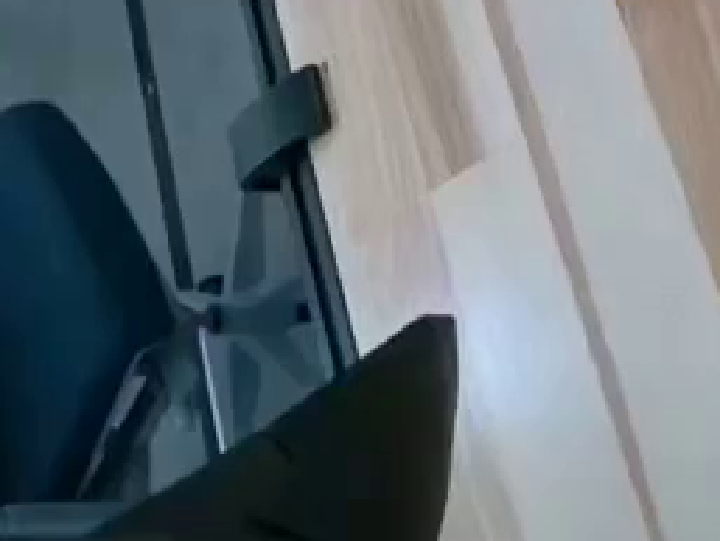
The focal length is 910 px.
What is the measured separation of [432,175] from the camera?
0.297m

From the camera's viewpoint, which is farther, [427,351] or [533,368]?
[533,368]

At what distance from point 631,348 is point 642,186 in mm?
44

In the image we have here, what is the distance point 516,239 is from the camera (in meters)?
0.269

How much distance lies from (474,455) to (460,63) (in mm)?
123

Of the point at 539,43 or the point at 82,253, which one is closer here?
the point at 539,43

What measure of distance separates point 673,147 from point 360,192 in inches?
5.06

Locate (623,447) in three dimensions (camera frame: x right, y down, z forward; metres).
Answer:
(0.071, 0.048, 0.242)

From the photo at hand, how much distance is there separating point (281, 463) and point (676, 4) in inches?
7.64

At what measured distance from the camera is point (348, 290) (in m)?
0.332

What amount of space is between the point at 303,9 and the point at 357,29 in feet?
0.110

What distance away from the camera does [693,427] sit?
0.225m

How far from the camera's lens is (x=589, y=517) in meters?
0.252

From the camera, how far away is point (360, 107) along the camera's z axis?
0.325 metres

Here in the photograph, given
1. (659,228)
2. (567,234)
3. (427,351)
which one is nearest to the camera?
(427,351)

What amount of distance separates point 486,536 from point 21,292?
0.769 meters

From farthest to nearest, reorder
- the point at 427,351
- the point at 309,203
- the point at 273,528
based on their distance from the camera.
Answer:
the point at 309,203, the point at 427,351, the point at 273,528

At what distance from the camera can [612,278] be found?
0.243 meters

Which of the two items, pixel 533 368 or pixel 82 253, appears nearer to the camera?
pixel 533 368

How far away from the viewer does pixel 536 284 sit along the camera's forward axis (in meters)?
0.264

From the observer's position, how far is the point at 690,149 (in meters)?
0.223

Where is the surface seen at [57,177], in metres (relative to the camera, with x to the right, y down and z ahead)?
(-0.280, -0.090, 0.923)

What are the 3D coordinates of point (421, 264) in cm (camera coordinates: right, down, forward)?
(2.1, -0.2, 30.3)
